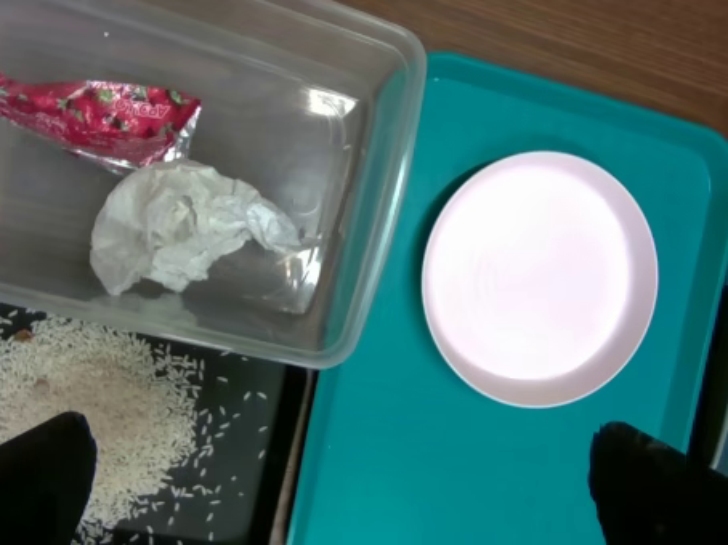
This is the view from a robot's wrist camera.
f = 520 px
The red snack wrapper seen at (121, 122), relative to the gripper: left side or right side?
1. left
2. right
1
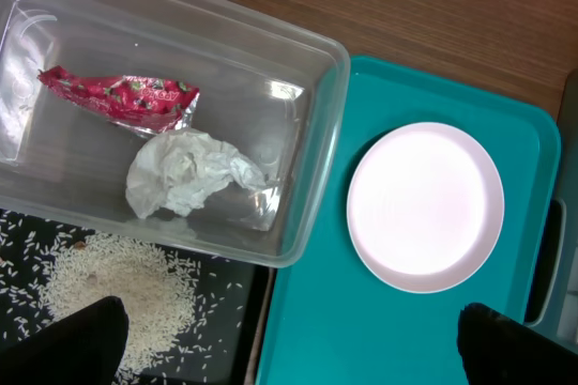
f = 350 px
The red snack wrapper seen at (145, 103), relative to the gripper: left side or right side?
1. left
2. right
1
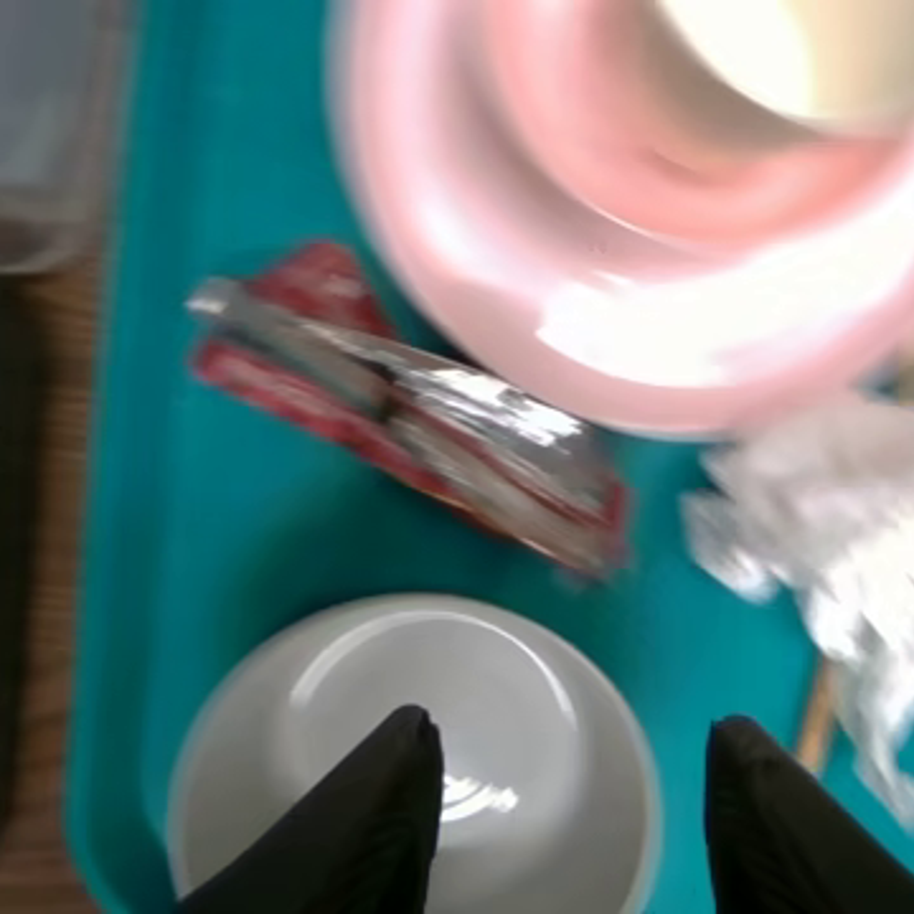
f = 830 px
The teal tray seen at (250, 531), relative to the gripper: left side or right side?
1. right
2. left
2
